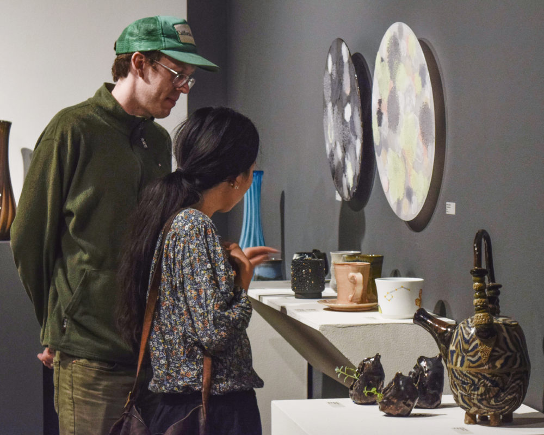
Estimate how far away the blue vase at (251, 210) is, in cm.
451.6
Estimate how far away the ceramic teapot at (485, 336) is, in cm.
262.1
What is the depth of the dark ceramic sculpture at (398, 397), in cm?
273.8
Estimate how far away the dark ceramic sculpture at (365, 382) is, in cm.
283.0
